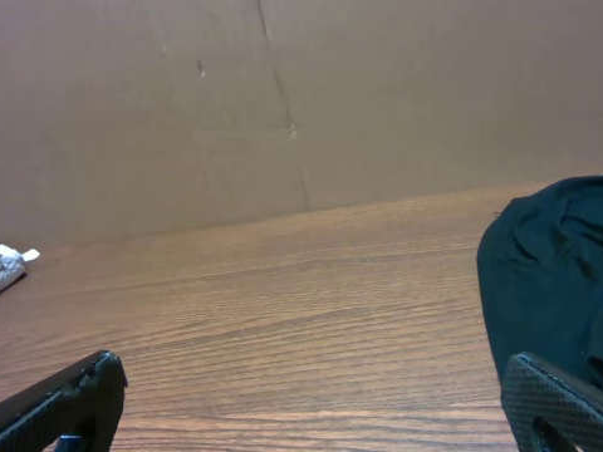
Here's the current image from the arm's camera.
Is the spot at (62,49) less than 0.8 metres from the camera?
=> yep
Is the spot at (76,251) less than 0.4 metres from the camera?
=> nope
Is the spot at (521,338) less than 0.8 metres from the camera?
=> yep
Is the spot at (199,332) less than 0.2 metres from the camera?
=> nope
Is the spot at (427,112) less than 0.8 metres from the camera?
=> yep
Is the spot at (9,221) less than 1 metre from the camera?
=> yep
